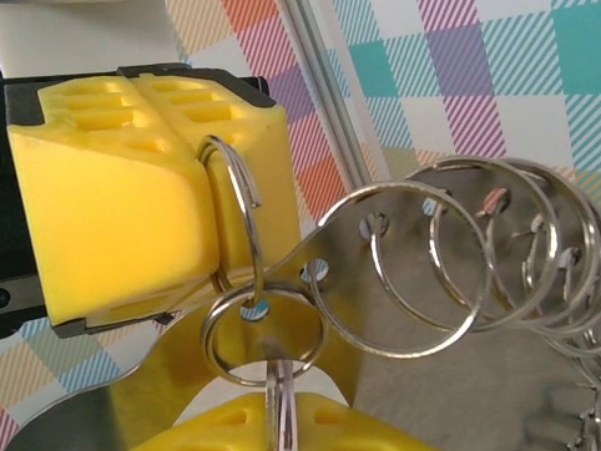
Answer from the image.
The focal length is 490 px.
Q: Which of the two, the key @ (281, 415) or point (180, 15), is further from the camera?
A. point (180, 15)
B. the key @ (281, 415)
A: A. point (180, 15)
